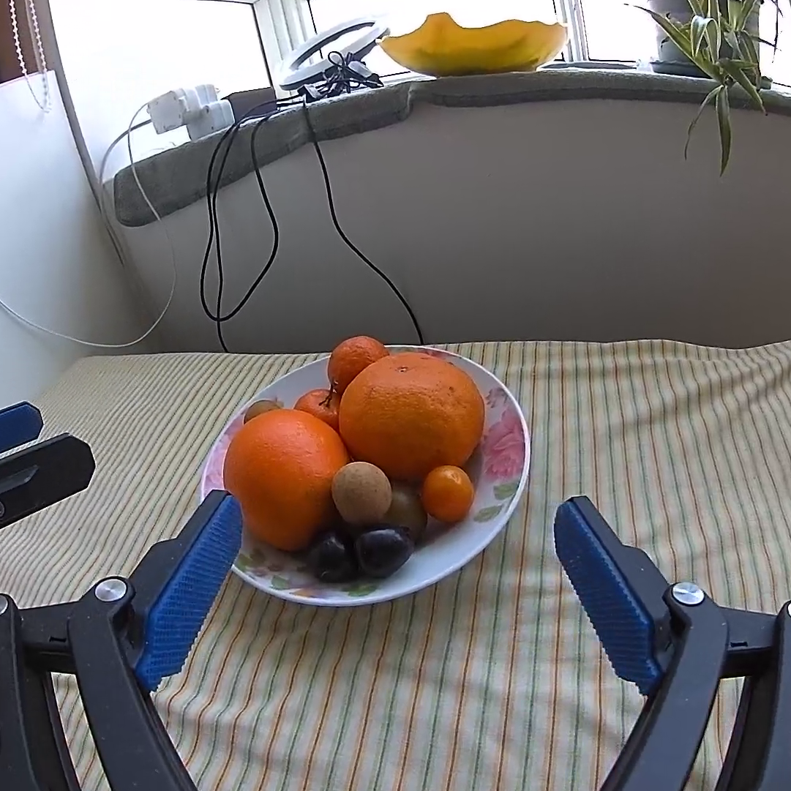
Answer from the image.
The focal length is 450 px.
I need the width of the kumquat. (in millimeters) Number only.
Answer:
24
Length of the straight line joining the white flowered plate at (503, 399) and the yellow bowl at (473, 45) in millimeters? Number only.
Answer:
313
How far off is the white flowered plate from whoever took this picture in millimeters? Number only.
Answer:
240
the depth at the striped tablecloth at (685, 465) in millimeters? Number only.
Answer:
210
